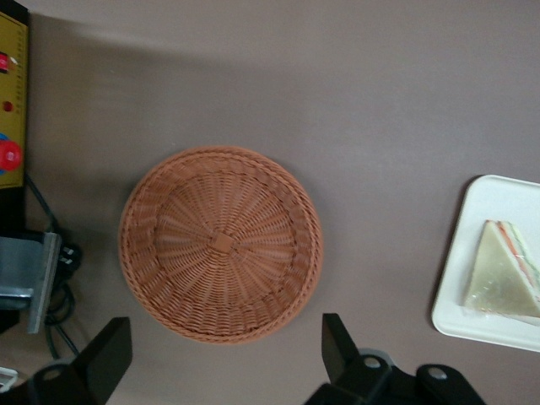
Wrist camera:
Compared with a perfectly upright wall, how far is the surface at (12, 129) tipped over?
5 degrees.

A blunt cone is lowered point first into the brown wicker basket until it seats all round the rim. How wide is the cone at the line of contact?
11 inches.

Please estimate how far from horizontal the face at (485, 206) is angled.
0 degrees.

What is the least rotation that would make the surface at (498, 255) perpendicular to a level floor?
7 degrees.

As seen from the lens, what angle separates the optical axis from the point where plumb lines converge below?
8 degrees.

